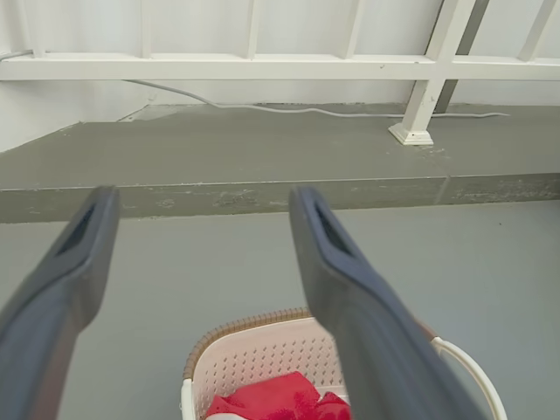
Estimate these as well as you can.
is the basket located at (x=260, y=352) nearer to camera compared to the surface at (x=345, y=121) Yes.
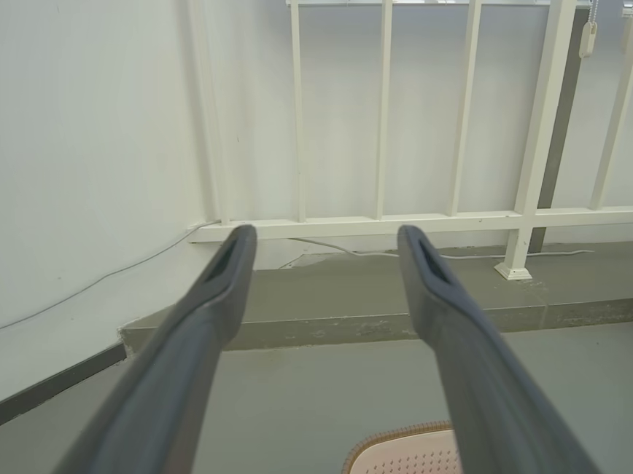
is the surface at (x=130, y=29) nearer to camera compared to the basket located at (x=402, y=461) No.
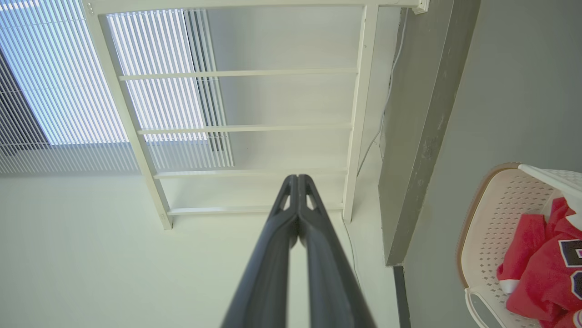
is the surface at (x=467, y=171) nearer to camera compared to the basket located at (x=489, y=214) No.
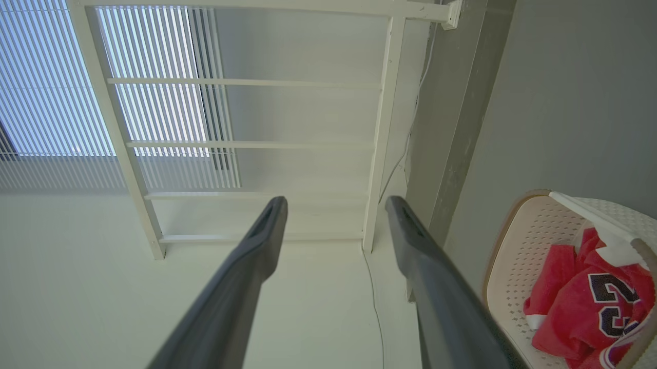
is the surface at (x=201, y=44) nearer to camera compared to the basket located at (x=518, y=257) No.
